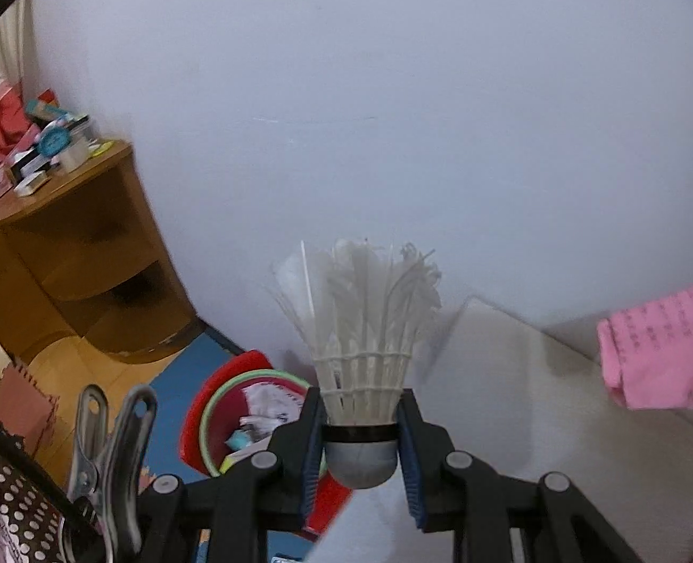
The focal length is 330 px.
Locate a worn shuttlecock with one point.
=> (364, 334)
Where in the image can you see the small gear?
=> not visible
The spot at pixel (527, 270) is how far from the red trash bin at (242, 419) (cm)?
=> 56.1 centimetres
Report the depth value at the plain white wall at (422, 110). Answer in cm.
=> 21.0 centimetres
